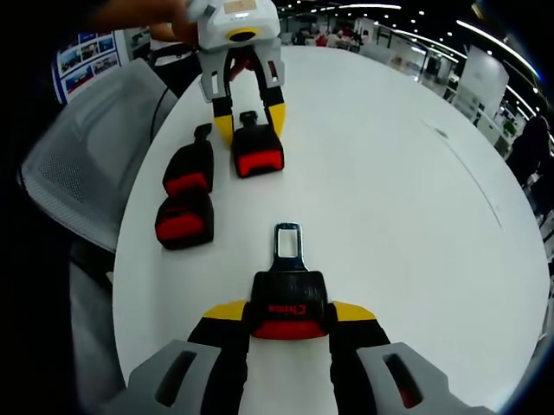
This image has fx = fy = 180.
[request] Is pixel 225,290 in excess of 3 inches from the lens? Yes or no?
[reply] Yes
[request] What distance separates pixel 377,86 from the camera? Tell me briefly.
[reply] Measured from the camera, pixel 377,86 is 16.3 inches away.
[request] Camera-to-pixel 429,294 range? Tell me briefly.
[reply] Pixel 429,294 is at a depth of 4.9 inches.
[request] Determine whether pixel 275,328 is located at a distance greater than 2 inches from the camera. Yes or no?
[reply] Yes
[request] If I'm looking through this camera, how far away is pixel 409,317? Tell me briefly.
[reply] Pixel 409,317 has a depth from the camera of 4.6 inches.
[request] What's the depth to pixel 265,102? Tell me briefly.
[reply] The picture puts pixel 265,102 at a depth of 7.6 inches.
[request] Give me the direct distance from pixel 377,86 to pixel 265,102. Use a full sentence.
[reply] The direct distance between pixel 377,86 and pixel 265,102 works out to 18.4 inches.
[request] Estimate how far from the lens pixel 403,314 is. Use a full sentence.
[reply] Relative to the camera, pixel 403,314 sits at a depth of 4.7 inches.
